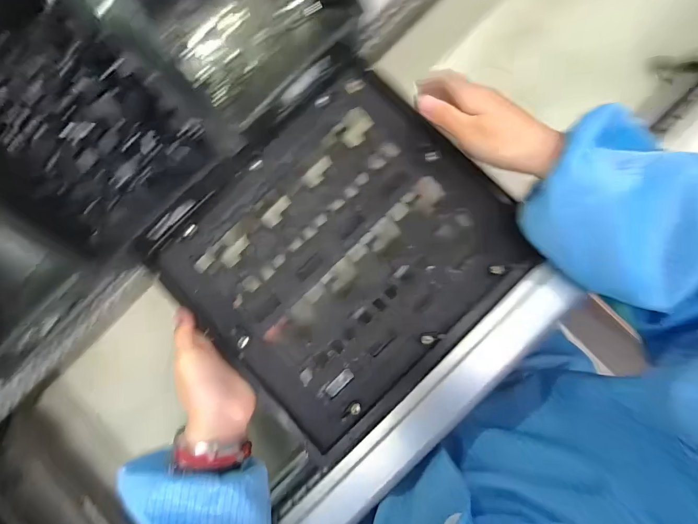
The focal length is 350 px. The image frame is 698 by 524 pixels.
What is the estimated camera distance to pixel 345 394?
1.083 feet

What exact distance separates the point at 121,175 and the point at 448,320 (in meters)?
0.33

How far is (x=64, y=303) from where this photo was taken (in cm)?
29.9

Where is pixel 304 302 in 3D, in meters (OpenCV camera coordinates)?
(-0.044, 0.040, 0.341)

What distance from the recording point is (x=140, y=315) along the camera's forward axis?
18.88 inches

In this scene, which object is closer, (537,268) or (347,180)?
(537,268)

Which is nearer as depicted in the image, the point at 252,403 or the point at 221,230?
the point at 252,403

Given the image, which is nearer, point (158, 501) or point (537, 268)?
point (158, 501)

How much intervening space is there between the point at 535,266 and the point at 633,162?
0.341ft

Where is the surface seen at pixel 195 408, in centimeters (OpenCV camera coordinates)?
(-12.5, 12.0, 28.3)

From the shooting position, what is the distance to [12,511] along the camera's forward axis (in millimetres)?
445

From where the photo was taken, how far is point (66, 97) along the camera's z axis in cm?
29.8

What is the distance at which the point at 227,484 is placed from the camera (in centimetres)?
27.0

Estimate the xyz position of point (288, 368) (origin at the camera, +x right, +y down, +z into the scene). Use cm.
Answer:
(-5.9, 10.3, 33.5)

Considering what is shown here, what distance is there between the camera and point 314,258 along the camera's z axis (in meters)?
0.34

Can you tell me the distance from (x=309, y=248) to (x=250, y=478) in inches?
8.07

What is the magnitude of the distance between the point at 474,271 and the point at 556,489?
17.4 centimetres

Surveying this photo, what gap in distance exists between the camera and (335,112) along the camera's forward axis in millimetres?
345

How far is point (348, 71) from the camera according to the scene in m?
0.35

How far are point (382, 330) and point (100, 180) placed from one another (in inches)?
11.46

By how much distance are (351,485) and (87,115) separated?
411 millimetres
